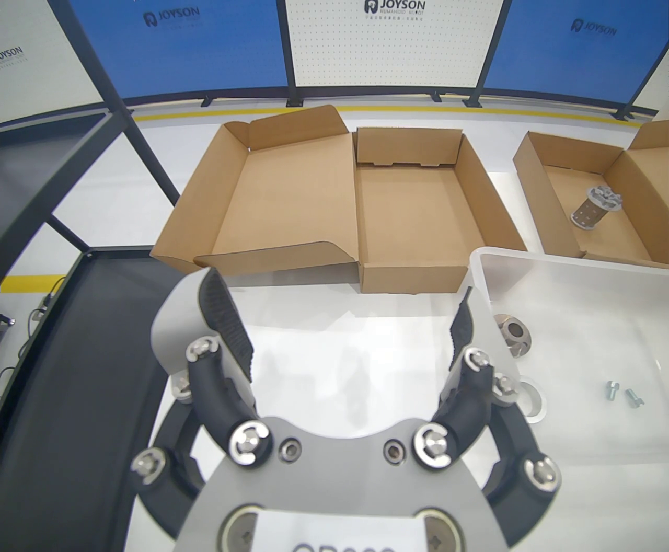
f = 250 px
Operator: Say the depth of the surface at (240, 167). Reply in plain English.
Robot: I'd say 45.6 cm.
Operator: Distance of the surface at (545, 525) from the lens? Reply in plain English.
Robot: The depth is 21.1 cm.
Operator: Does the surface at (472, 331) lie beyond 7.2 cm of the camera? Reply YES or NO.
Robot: YES.
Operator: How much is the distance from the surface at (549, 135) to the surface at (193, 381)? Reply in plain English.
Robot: That's roughly 69.7 cm.
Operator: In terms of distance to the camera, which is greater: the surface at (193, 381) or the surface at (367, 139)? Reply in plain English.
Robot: The surface at (367, 139).
